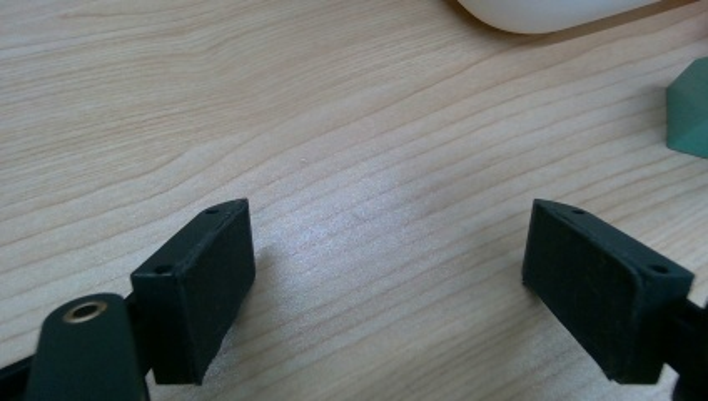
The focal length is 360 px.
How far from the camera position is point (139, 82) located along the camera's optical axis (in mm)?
138

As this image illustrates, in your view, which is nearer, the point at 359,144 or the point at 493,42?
the point at 359,144

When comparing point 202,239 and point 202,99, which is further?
point 202,99

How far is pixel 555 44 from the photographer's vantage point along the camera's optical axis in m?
0.149

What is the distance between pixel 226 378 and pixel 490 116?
0.118m

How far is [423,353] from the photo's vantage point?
0.092 metres

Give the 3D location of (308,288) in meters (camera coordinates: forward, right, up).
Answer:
(0.101, -0.013, -0.024)

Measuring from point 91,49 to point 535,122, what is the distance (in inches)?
6.96

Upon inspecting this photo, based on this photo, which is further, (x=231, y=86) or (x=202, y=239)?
(x=231, y=86)

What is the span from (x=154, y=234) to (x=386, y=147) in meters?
0.078

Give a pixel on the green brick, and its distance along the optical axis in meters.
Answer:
(688, 107), 0.121 meters

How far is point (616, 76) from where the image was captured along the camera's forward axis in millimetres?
141

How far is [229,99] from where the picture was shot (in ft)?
0.441

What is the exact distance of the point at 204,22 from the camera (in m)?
0.156

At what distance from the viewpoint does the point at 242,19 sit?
15.7 cm

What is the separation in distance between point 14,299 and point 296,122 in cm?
9.6

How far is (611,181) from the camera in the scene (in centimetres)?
11.7

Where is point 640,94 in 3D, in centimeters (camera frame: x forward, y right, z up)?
(13.6, 10.8, 4.0)
